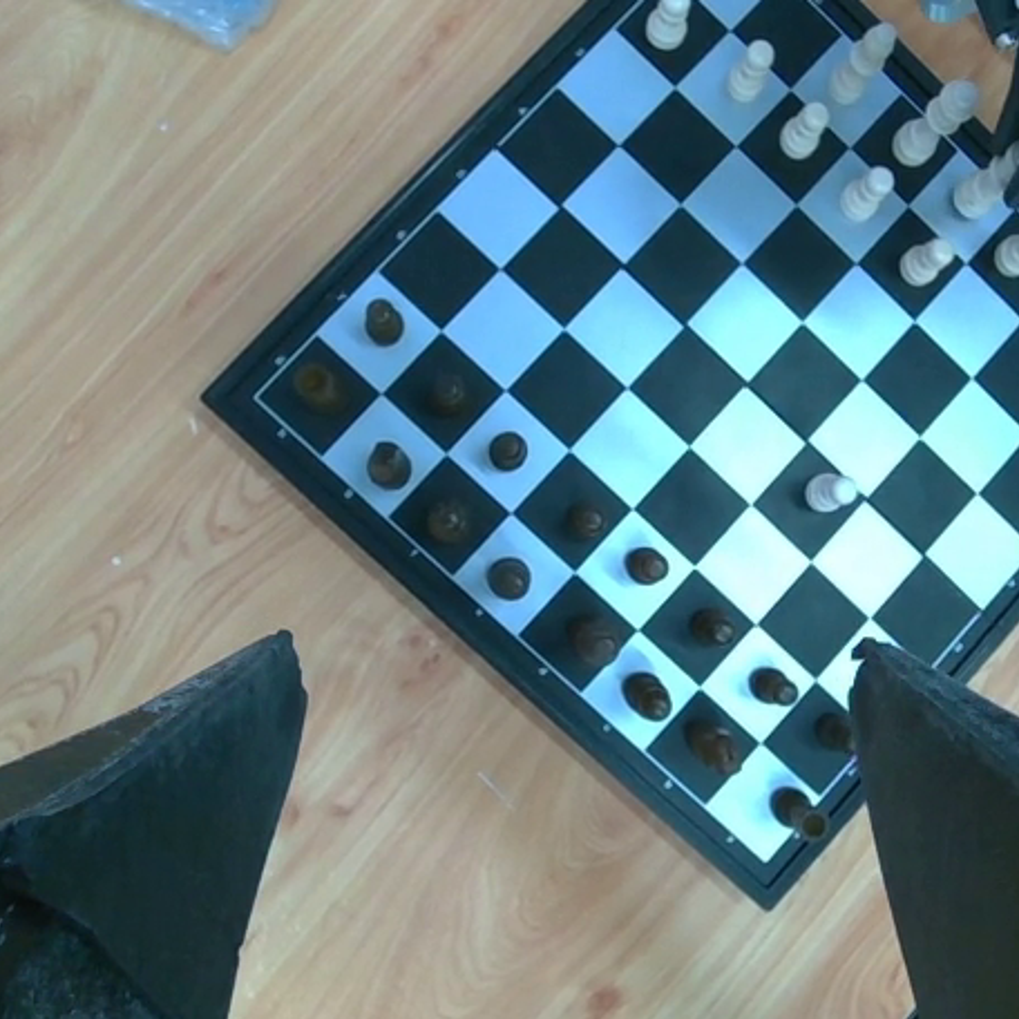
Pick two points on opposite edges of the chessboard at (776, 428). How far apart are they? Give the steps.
Actual size: about 31.3 cm
Edges: (458, 135), (1000, 635)
Size in pixels = sqrt((1000 - 458)^2 + (635 - 135)^2) = 737 px
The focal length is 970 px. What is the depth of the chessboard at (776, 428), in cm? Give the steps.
Distance = focal length * actual size / size in pixels = 970 * 31.3 / 737 = 41.2 cm
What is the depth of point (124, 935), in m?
0.090
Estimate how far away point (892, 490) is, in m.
0.414
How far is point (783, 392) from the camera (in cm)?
40.9
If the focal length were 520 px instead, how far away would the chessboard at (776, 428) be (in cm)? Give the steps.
Distance = focal length * actual size / size in pixels = 520 * 31.3 / 737 = 22.1 cm
